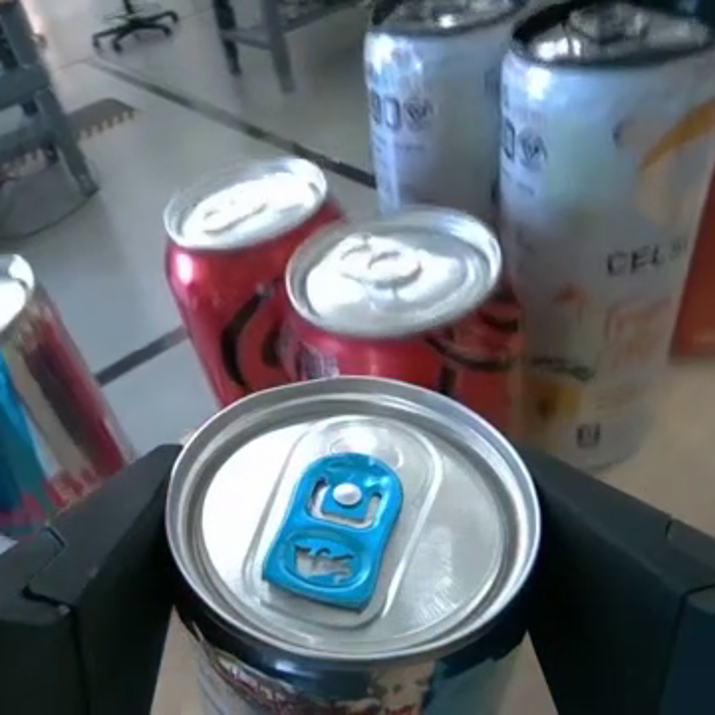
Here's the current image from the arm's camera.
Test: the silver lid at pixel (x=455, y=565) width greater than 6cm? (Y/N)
N
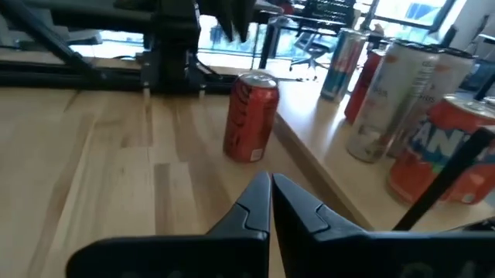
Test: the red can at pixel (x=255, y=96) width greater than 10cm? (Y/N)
N
